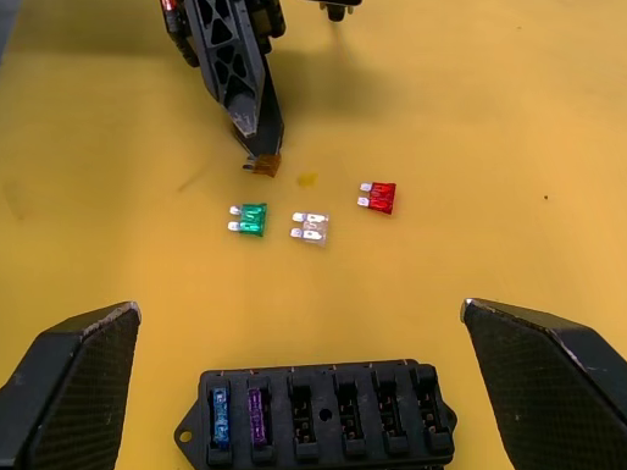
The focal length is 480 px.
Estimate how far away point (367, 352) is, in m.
0.213
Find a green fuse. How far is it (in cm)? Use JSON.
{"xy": [253, 214], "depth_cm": 24.1}
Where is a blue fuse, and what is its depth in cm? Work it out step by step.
Pixel: (220, 393)
Edge pixels: (220, 387), (220, 448)
Apparent span = 448 - 387 = 61 px
Real span: about 2.1 cm
Depth = focal length * real span / apparent span = 480 * 2.1 / 61 = 16.5 cm
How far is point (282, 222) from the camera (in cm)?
24.3
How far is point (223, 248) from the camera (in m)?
0.233
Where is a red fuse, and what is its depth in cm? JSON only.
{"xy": [379, 198], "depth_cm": 25.1}
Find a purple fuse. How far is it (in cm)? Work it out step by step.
Pixel: (255, 397)
Edge pixels: (254, 388), (260, 447)
Apparent span = sqrt((260 - 254)^2 + (447 - 388)^2) = 59 px
Real span: about 2.1 cm
Depth = focal length * real span / apparent span = 480 * 2.1 / 59 = 17.1 cm
